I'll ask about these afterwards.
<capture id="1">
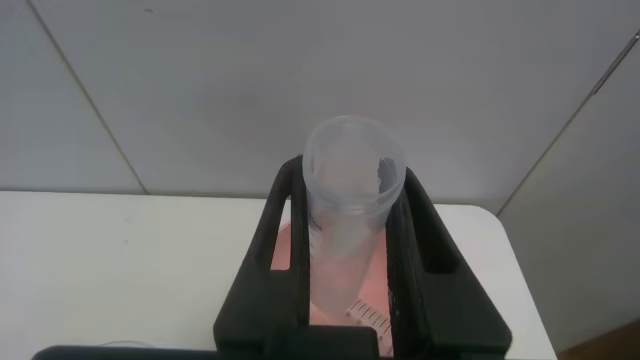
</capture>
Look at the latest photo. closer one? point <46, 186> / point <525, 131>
point <525, 131>

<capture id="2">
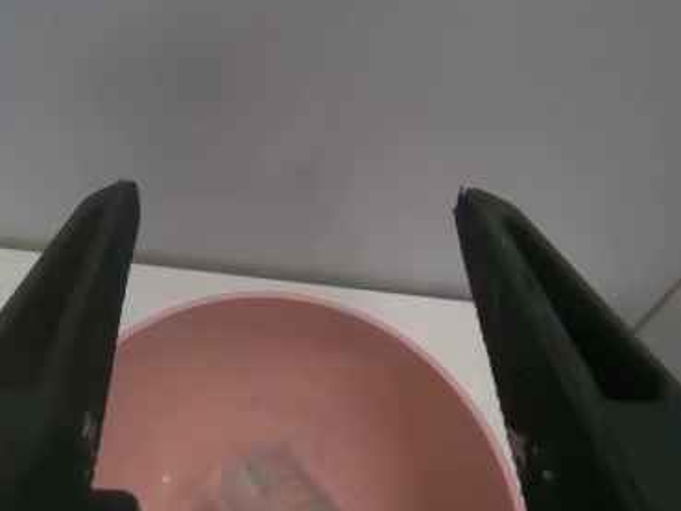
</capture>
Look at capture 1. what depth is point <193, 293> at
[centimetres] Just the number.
29

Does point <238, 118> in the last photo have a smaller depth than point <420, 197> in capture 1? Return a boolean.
False

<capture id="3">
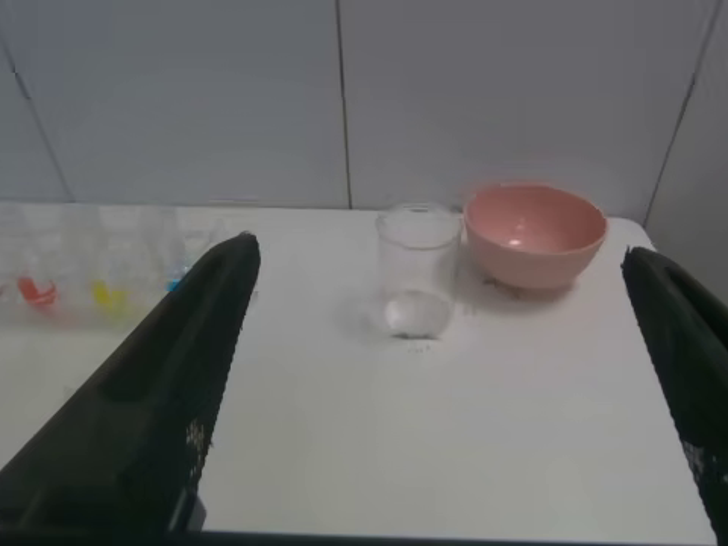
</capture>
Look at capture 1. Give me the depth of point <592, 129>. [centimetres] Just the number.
28

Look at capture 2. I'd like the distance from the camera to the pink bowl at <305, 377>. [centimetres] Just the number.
24

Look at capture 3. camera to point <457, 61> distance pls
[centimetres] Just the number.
55

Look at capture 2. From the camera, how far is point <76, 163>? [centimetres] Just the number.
26

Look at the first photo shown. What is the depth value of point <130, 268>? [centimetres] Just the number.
30

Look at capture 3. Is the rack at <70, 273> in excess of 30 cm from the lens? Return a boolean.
True

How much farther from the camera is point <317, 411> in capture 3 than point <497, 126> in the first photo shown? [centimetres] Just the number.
13

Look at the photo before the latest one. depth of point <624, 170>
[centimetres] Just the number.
25

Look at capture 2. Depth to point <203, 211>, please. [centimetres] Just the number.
28

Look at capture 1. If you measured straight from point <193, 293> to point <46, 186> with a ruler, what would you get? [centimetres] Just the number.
22

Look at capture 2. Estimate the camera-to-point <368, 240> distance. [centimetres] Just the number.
29

